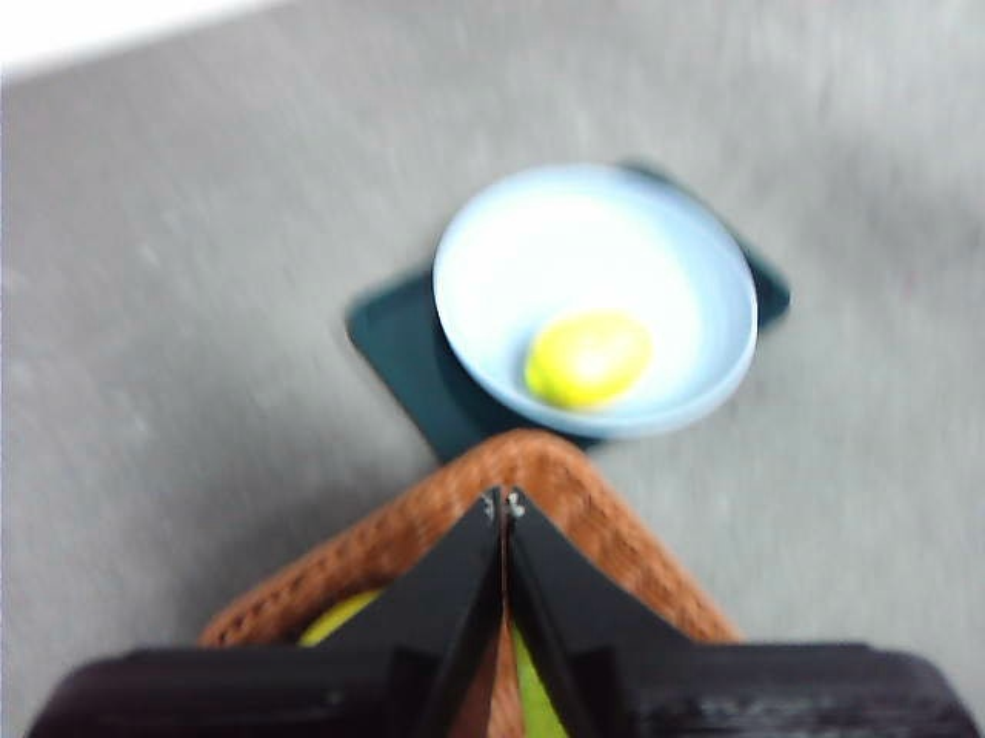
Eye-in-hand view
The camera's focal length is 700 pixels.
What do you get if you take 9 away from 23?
Taking 9 away from 23 leaves 14.
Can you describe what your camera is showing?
My dark gripper is above an orange-brown basket with yellow and green items in it, and beyond it a pale bowl holding a yellow, lemon-like object sits over a dark flat item on a grey surface.
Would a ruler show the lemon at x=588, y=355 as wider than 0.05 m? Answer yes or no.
Yes.
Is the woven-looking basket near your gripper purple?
No, it's orange-brown.
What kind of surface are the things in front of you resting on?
They are resting on a plain grey surface.
